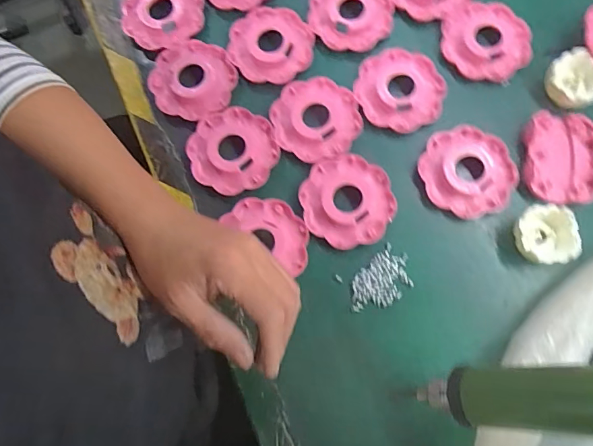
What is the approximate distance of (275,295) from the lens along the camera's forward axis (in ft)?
0.912

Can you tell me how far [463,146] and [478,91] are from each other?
7.1cm

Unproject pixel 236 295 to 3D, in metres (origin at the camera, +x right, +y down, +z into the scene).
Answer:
(-0.037, 0.044, 0.268)

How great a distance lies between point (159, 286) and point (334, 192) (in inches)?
7.45

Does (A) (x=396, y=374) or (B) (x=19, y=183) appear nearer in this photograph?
(B) (x=19, y=183)

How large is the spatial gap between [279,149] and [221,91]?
3.45 inches

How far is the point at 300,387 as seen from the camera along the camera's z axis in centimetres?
38.2

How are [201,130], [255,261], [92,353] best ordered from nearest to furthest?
[92,353] → [255,261] → [201,130]

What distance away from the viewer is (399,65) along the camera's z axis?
43.8 cm

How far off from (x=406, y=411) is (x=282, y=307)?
175 mm

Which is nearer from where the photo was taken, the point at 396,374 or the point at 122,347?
the point at 122,347

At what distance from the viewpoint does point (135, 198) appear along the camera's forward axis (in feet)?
0.988

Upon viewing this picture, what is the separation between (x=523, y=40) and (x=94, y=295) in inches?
17.82

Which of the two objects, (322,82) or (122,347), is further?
(322,82)

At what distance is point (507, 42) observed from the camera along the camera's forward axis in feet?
1.423

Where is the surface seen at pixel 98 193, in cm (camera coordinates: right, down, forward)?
(-13.5, -2.0, 29.5)

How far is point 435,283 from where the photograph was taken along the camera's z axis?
0.395 meters

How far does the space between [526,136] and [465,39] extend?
0.380 feet

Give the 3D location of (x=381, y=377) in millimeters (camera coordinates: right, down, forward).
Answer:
(73, 134, 381)

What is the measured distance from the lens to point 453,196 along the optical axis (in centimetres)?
40.6

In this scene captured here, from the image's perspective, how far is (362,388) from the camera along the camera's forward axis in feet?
1.248

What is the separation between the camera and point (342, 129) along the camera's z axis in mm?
420

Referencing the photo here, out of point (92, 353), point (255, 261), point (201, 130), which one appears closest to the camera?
point (92, 353)
